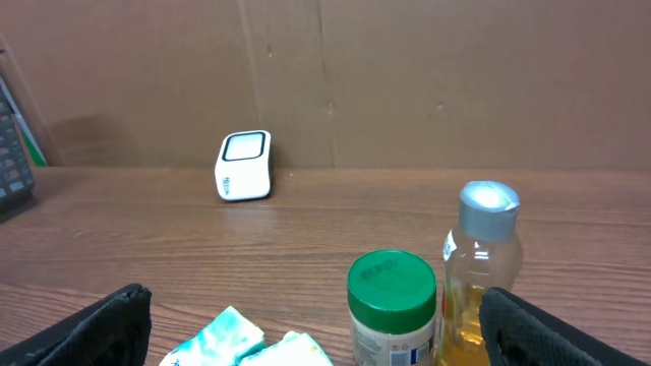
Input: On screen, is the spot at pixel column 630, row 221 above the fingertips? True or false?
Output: true
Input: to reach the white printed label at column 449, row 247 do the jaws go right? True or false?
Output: true
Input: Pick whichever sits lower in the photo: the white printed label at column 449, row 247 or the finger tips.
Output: the finger tips
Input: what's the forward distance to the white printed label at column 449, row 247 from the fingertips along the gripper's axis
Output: 0.100 metres
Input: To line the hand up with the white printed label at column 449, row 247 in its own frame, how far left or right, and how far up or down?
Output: 0.079 metres to the right, then 0.053 metres down
